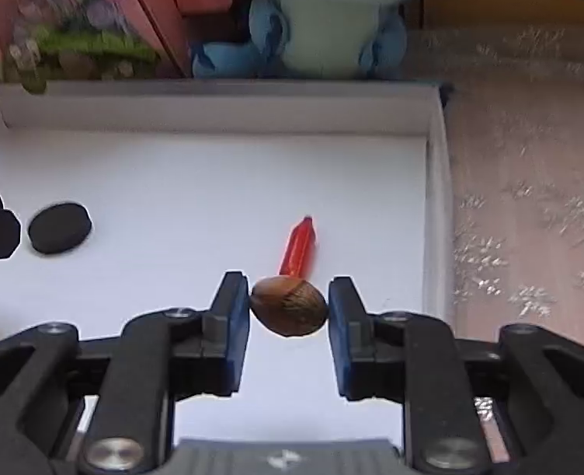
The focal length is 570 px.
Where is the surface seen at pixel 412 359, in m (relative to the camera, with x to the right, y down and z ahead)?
(0.018, 0.019, 0.085)

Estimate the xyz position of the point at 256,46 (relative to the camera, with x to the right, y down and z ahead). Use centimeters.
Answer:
(-2.2, -11.6, 34.0)

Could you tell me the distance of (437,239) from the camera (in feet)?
0.77

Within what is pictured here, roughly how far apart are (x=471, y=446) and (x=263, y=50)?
30.3 centimetres

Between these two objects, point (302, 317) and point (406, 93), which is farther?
point (406, 93)

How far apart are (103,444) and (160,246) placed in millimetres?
215

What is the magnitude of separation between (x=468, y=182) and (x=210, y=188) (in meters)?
0.14

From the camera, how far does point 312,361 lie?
0.22m

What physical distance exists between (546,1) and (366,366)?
0.37 metres

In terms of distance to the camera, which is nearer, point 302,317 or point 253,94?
point 302,317

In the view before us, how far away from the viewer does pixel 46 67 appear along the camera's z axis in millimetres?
379

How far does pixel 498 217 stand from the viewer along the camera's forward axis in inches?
10.64

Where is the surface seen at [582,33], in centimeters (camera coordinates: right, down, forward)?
(21.1, -14.0, 36.1)

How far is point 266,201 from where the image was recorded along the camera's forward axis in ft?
0.96

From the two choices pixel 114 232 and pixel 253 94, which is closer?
pixel 114 232

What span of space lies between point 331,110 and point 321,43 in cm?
4.0

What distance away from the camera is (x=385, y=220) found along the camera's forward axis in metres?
0.27

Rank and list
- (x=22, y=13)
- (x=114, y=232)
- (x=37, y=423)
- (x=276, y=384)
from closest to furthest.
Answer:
(x=37, y=423), (x=276, y=384), (x=114, y=232), (x=22, y=13)

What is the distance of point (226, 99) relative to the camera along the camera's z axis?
333 millimetres

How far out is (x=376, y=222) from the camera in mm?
273

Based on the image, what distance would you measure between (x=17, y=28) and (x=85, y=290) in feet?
0.78

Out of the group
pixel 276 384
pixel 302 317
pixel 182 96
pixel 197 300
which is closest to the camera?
pixel 302 317

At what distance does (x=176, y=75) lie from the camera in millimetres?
360
